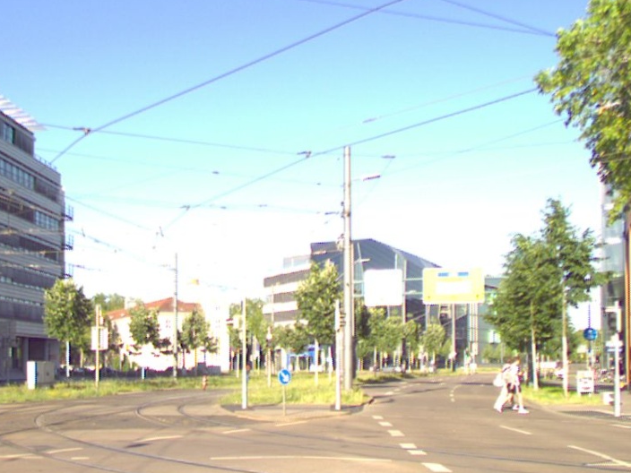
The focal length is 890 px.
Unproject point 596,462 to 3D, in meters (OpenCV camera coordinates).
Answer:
(4.87, 3.90, 16.46)

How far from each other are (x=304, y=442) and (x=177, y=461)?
5.56m

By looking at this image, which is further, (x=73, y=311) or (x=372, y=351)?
(x=372, y=351)

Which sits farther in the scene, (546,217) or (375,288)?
(375,288)

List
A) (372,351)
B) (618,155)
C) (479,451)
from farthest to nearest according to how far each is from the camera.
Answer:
(372,351) > (618,155) > (479,451)

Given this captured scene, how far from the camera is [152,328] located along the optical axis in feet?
191

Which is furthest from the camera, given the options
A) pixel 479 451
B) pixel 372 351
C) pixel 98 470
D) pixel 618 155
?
pixel 372 351

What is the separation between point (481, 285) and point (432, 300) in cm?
318

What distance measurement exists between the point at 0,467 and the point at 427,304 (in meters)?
47.5

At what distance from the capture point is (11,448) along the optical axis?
18.3 metres

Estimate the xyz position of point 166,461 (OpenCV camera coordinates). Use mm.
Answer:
(-2653, 3921, 15597)

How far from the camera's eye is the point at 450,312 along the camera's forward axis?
2363 inches

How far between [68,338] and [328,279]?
14284 millimetres

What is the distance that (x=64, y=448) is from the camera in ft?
60.9

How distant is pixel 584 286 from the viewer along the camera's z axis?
35.9 m

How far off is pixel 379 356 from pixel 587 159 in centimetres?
4695

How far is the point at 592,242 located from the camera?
120 feet

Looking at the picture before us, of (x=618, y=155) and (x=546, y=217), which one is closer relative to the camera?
(x=618, y=155)

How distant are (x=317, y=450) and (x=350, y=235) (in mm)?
17627

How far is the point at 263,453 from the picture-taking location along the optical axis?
17.7m

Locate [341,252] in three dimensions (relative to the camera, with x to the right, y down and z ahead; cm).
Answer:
(91, 65, 3626)

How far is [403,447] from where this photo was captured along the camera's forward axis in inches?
758

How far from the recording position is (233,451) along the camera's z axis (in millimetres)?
18335
